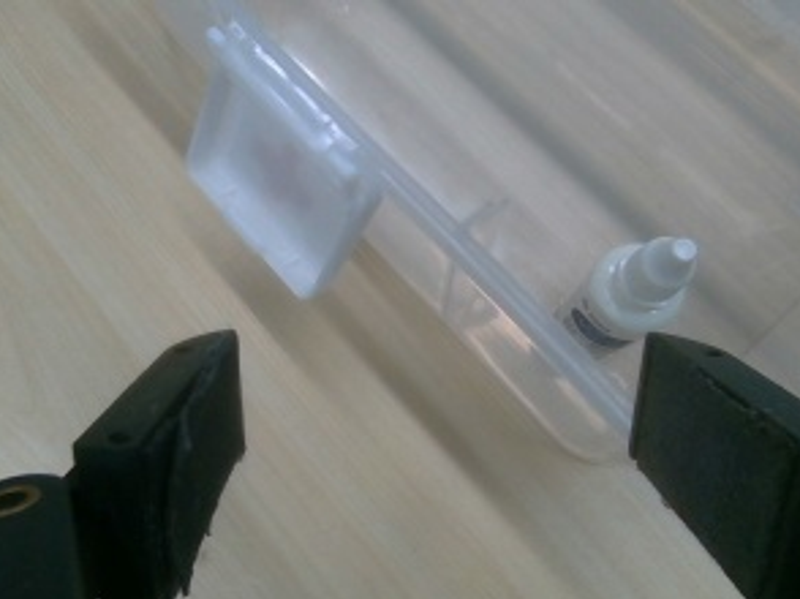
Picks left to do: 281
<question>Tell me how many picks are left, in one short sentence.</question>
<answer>There are 281 picks left.</answer>
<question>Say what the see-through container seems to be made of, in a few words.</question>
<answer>Clear plastic</answer>
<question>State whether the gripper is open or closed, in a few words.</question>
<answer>The gripper is open</answer>
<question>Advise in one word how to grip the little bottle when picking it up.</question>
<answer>Gently</answer>
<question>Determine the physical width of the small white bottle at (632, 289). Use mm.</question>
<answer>27 millimetres</answer>
